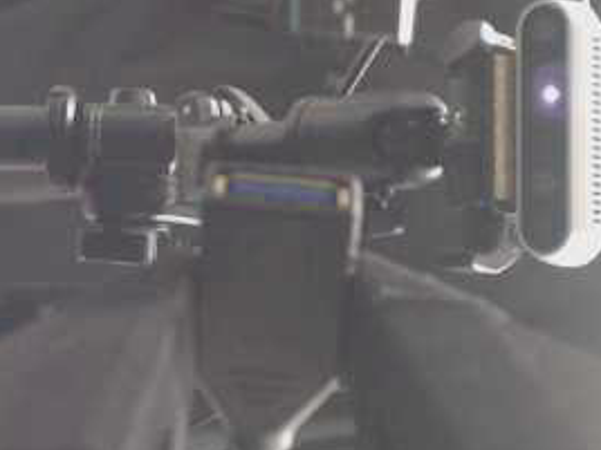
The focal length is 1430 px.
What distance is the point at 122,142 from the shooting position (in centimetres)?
55.2

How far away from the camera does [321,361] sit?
0.160 meters

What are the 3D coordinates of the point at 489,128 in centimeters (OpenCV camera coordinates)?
(6.6, -3.4, 50.5)

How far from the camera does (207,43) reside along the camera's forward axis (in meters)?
0.889

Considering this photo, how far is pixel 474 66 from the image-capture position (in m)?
0.510

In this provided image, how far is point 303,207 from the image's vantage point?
0.156m

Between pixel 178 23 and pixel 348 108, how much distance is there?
364 mm

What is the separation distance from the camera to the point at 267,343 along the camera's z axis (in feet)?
0.524

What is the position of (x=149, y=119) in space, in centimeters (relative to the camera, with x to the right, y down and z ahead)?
(-5.9, -4.1, 55.5)

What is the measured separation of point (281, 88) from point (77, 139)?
332 millimetres

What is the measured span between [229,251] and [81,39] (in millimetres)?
754

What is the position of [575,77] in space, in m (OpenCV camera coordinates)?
(0.095, -0.051, 0.500)

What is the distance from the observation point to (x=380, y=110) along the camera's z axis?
54.6cm

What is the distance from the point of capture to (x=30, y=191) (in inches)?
24.37

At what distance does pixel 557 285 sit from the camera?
0.784 m
